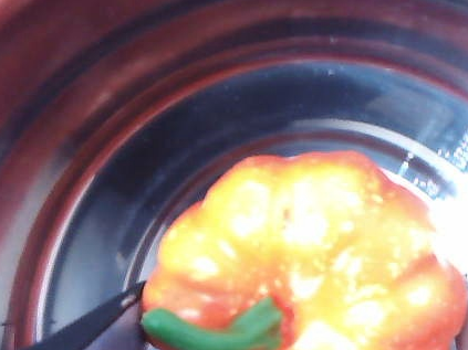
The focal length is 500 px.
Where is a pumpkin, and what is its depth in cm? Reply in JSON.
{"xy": [305, 306], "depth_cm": 11.2}
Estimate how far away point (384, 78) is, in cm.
17.4
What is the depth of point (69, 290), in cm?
16.7
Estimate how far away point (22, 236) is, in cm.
15.3
